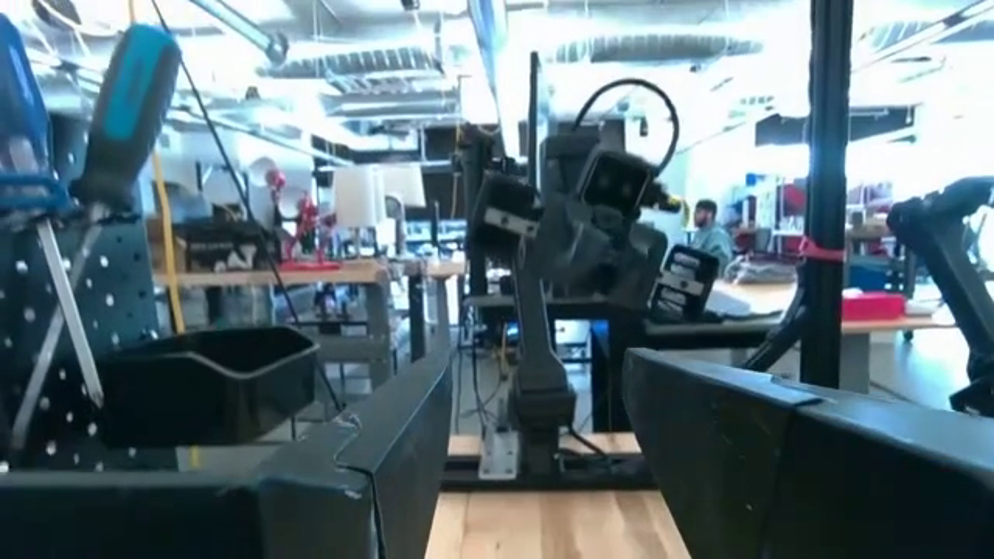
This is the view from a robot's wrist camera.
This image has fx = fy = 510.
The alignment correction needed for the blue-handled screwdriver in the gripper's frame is 0.237 meters left and 0.061 meters up.
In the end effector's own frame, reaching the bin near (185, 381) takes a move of 0.182 meters left, 0.087 meters down and 0.140 meters forward.
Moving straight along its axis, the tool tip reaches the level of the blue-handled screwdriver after 0.224 meters.
